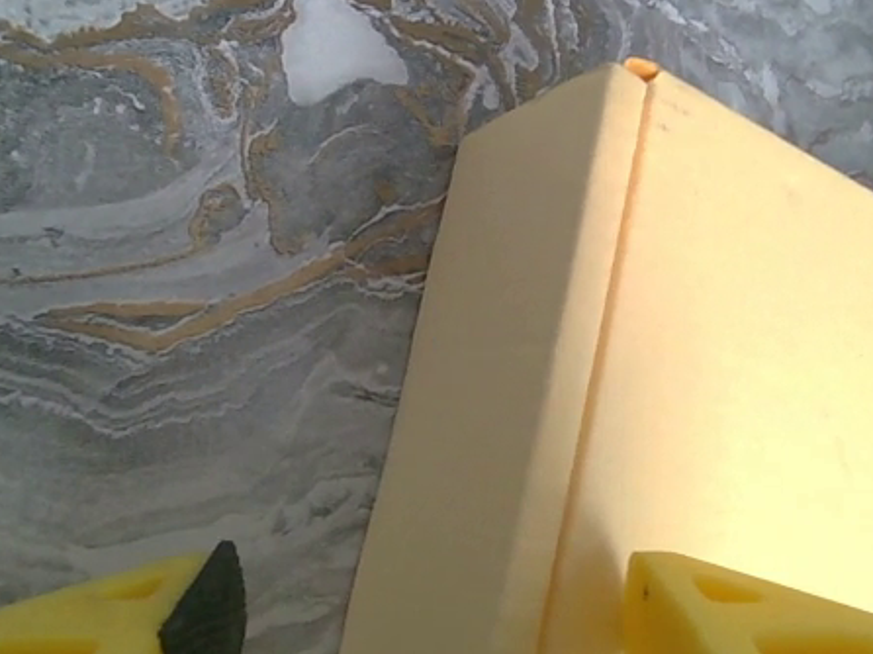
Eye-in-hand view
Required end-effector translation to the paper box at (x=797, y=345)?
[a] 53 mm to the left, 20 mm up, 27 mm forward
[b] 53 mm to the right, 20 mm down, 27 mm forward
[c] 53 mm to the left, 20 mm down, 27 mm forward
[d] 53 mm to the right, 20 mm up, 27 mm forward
d
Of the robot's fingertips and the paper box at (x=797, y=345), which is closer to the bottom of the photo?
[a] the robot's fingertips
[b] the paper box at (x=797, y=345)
a
